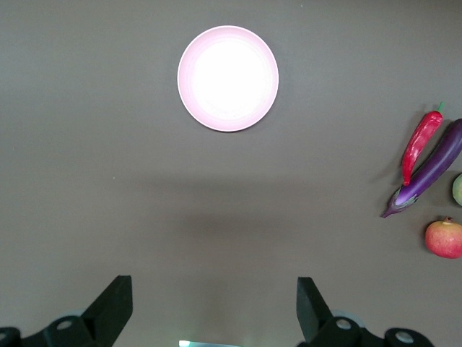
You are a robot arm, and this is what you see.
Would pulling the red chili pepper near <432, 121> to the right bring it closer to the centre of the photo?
no
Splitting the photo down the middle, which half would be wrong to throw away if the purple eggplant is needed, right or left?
right
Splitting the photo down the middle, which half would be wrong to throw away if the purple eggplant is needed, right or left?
right
